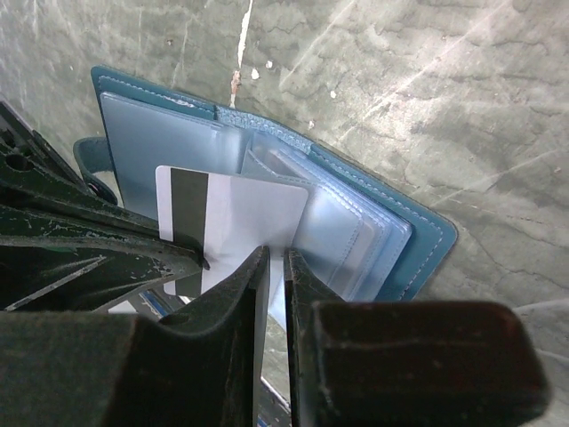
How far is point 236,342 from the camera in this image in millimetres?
63

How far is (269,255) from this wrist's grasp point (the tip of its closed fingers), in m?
0.007

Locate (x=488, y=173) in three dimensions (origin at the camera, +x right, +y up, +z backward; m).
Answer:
(0.054, 0.010, -0.095)

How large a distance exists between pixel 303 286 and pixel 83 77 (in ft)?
0.738

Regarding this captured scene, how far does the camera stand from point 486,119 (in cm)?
9.0

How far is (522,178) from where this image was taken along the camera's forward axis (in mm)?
90

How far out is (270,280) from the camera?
162mm

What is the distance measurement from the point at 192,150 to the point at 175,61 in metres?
0.049

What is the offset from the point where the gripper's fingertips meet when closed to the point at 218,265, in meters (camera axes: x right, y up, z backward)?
(-0.031, -0.009, -0.014)

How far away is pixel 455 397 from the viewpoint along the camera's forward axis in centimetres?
2.9

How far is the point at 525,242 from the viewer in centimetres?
9.7

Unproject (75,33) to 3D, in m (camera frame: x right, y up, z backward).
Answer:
(-0.132, 0.108, -0.211)

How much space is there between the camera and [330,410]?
2.8cm

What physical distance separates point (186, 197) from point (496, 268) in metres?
0.110

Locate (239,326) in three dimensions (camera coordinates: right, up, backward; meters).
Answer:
(-0.010, -0.023, -0.070)

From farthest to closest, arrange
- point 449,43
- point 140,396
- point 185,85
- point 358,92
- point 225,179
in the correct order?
point 185,85 → point 225,179 → point 358,92 → point 449,43 → point 140,396

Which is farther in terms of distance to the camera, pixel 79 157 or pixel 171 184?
pixel 79 157

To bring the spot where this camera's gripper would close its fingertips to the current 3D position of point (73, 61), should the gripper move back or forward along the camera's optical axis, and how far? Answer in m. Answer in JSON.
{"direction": "forward", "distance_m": 0.080}

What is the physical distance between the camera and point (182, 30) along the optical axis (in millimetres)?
149

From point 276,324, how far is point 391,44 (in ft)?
0.522

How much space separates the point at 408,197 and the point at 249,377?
0.072 metres

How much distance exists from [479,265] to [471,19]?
0.229 ft

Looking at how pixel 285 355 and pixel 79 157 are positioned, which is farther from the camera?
pixel 285 355

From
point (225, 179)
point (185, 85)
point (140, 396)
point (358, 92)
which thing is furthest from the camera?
point (185, 85)

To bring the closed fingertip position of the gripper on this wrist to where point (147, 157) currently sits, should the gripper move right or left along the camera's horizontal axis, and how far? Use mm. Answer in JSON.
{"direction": "left", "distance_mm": 60}

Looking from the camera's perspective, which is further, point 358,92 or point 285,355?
point 285,355

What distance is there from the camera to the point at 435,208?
0.360 feet
